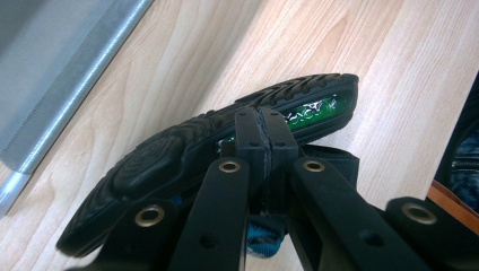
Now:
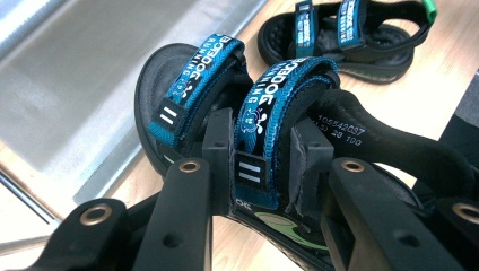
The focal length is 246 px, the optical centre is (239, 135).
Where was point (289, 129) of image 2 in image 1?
moved
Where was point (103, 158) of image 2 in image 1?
[39, 97]
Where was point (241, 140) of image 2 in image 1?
moved
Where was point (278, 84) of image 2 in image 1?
out of view
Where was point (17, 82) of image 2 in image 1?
out of view
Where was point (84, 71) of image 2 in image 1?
out of view
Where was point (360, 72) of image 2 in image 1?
out of view
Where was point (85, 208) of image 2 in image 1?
on the gripper
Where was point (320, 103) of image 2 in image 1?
moved
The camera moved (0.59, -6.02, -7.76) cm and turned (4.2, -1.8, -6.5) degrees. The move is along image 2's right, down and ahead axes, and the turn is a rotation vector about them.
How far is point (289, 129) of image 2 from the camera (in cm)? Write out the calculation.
Match in image 1: it moved, so can't triangulate
Estimated depth ≈ 9.6 cm
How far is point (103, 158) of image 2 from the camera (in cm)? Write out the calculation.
Match in image 1: (39, 97)
Lens distortion: small
Corrected for the turn = (39, 97) rotated by (-4.2, 1.8, 6.5) degrees = (58, 95)
Shift in y = 95 - 158 = -63 px
Pixels from centre = 95 - 135 = -40 px
Depth = (focal length · move down - pixels from centre · move ahead) / shift = (246 · (-6.02) - (-40) · (-7.76)) / (-63) = (-1480.92 - 310.4) / (-63) = -1791.32 / (-63) = 28.4 cm
